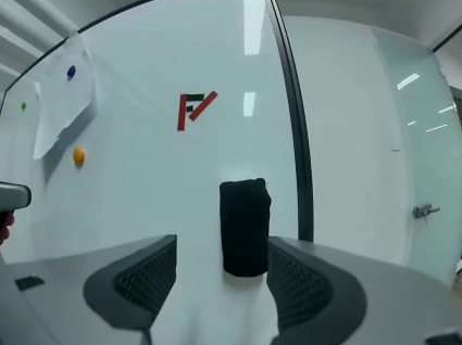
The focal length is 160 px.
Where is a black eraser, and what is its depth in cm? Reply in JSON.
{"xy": [245, 227], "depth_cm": 18.3}
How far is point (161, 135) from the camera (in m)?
0.232
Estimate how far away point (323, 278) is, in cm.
4.4
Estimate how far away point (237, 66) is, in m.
0.229
